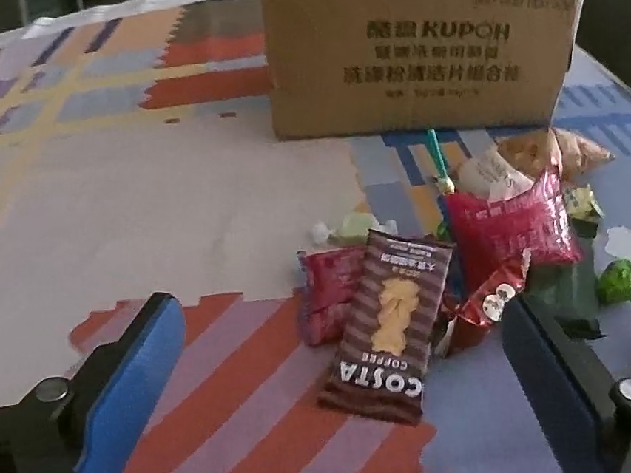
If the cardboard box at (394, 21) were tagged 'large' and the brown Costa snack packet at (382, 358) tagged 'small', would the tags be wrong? No
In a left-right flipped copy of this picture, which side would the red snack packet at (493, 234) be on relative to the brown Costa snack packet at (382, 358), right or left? Left
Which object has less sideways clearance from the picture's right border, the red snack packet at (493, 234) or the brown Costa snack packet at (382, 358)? The red snack packet
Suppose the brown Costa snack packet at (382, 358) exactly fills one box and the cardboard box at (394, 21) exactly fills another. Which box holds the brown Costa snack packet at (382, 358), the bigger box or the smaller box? The smaller box
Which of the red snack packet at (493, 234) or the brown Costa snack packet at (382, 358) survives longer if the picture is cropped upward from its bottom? The red snack packet
